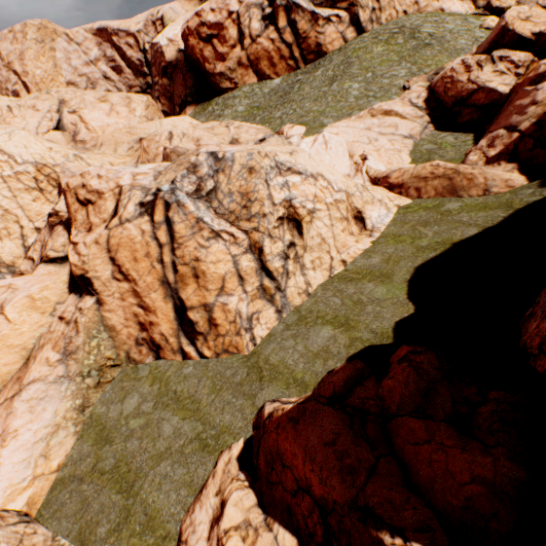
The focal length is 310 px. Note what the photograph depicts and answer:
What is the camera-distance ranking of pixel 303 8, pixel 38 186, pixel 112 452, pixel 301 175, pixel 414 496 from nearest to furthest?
pixel 414 496
pixel 112 452
pixel 301 175
pixel 38 186
pixel 303 8

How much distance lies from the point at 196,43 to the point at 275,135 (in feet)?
125

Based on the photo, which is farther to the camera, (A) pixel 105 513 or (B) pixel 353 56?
(B) pixel 353 56

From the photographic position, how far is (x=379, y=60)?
120 feet

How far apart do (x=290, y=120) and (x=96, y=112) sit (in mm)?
26386

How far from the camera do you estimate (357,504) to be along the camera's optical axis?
6.47 meters

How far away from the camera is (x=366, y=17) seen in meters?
44.0

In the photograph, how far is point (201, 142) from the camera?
27678 millimetres

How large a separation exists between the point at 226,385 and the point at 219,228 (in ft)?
22.1

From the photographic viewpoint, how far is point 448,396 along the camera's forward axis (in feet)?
27.4

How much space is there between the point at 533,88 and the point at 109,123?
143 feet

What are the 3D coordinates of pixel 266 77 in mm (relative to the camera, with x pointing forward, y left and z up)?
(47206, 1078, 29535)

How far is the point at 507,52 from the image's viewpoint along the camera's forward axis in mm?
23106

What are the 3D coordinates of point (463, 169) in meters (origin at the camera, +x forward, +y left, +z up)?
(17.24, -10.34, 5.60)

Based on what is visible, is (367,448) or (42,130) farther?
(42,130)

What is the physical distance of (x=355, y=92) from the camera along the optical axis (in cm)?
3237

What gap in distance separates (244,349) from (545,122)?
1989 centimetres

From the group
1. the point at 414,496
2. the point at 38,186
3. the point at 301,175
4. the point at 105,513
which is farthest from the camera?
the point at 38,186

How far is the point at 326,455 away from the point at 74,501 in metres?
9.67

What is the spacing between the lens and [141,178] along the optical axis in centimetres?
1605

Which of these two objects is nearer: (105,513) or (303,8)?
(105,513)

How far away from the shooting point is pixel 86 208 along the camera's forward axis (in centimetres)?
1644

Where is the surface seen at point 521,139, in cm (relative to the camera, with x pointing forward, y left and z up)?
(1775, -1379, 741)
